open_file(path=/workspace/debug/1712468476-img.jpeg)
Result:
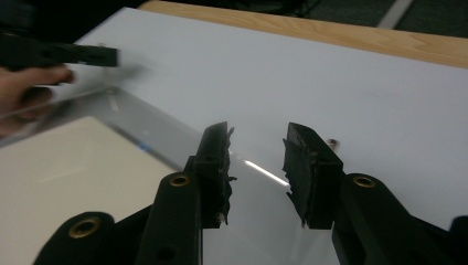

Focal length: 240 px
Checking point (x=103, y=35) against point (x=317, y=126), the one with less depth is point (x=317, y=126).
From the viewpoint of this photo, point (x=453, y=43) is 26.8 cm away.
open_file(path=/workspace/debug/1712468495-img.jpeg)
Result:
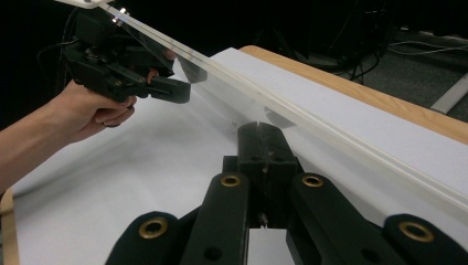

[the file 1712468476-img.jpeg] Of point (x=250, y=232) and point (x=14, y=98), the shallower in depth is point (x=250, y=232).
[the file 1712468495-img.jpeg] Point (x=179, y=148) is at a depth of 37.3 cm.
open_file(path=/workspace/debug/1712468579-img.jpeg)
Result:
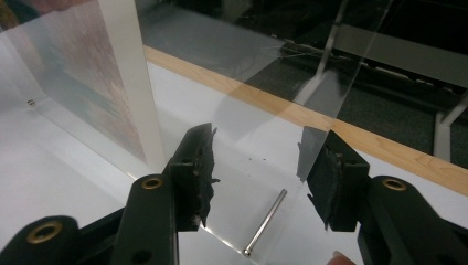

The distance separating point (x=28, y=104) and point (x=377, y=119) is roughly 157.9 cm.
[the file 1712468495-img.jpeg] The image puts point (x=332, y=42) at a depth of 143.9 cm.
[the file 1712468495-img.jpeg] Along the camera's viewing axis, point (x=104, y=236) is 28.3 cm out.
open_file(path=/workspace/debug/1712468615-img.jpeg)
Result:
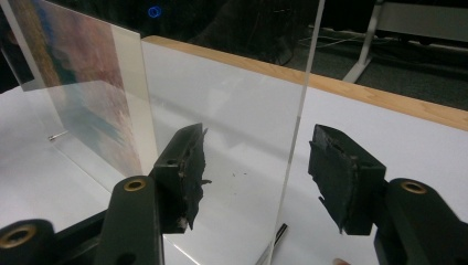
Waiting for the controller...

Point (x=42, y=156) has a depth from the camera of 31.5 cm.
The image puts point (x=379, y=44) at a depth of 172.6 cm.
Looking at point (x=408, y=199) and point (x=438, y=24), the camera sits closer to point (x=408, y=199).
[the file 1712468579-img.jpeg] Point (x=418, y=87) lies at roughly 171.6 cm from the camera.
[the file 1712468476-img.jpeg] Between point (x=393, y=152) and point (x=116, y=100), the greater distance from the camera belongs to point (x=116, y=100).
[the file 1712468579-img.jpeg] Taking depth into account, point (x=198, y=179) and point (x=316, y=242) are 17.9 cm apart.
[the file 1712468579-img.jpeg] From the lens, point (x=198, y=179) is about 7.5 cm away.
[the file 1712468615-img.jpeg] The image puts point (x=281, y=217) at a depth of 22.7 cm.
